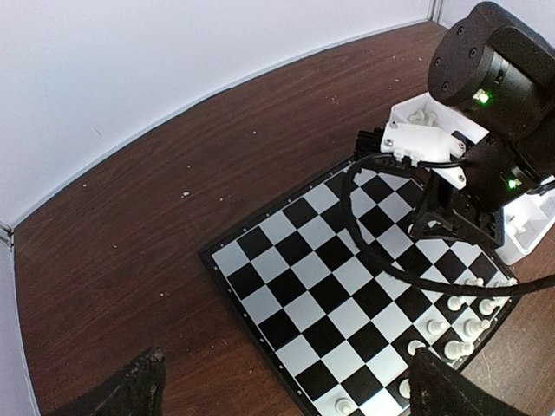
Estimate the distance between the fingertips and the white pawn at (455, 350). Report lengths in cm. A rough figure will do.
The distance from the fingertips to the white pawn at (455, 350) is 24 cm.
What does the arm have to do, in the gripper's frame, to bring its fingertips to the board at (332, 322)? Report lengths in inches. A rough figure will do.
In the gripper frame, the offset from the fingertips to the board at (332, 322) is 2 in to the right, 5 in down and 6 in forward.
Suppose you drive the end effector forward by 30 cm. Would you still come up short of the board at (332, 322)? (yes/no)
No.
